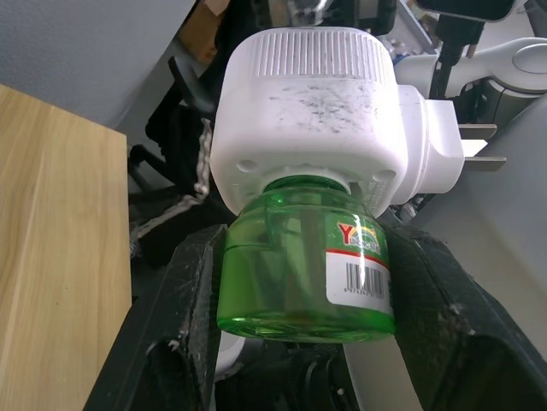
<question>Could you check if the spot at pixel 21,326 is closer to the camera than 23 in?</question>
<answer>Yes</answer>
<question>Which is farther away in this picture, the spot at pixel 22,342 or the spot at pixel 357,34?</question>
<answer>spot at pixel 22,342</answer>
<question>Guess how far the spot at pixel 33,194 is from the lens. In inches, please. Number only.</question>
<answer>12.6</answer>
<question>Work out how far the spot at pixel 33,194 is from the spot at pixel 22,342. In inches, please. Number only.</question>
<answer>5.6</answer>
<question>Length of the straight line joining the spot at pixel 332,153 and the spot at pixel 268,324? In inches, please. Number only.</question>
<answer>1.6</answer>
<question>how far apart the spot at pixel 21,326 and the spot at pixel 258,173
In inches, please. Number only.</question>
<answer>10.0</answer>
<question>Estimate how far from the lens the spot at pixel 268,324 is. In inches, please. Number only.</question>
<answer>2.8</answer>
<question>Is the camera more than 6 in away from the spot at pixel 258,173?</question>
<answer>No</answer>
